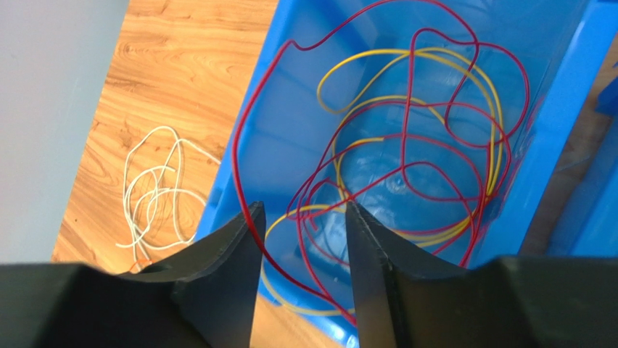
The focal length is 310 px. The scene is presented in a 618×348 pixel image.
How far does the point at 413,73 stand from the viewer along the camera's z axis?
24.6cm

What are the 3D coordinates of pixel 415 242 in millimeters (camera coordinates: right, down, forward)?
(81, 52, 229)

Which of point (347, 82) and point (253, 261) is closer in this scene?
point (253, 261)

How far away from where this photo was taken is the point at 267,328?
0.29m

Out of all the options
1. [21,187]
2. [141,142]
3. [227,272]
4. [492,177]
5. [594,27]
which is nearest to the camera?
[227,272]

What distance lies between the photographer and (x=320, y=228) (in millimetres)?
269

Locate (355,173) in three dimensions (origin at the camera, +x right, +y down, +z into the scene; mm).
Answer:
(42, 2, 260)

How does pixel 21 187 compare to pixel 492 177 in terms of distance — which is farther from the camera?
pixel 21 187

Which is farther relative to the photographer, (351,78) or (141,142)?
(141,142)

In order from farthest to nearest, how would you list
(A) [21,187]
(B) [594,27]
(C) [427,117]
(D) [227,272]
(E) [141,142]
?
(A) [21,187] → (E) [141,142] → (C) [427,117] → (B) [594,27] → (D) [227,272]

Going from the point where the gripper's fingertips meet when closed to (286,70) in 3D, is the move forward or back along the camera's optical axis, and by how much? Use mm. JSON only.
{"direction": "forward", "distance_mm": 41}

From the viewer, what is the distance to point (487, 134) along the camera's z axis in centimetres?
21.5

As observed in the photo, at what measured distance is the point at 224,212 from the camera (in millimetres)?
187

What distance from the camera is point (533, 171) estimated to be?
4.36 inches

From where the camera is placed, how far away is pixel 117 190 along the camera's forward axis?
1.411 ft

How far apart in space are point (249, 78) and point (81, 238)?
361 mm

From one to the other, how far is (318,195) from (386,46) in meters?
0.14

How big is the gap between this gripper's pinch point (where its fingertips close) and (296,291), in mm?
96

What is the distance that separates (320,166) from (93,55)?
47.6 centimetres

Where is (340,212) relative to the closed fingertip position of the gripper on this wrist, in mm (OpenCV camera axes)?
(30, 17, 112)

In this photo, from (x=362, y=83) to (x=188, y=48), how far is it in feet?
0.81

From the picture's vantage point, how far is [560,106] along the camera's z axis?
0.360ft

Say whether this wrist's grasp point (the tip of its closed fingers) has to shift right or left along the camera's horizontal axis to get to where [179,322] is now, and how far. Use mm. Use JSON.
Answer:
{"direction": "left", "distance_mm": 22}

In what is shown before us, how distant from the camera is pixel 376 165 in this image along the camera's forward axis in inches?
9.94

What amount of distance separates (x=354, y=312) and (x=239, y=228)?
0.482 feet

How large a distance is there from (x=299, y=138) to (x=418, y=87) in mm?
103

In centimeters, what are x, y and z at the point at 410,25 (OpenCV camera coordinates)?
(8.0, -11.1, 23.4)
